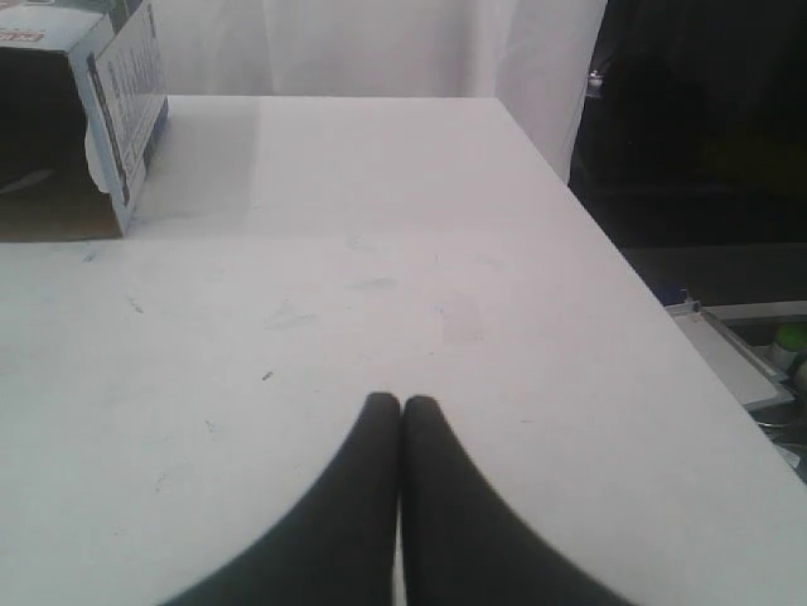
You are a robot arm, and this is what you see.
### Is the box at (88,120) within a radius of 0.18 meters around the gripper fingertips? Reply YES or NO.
NO

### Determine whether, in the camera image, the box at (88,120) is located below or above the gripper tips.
above

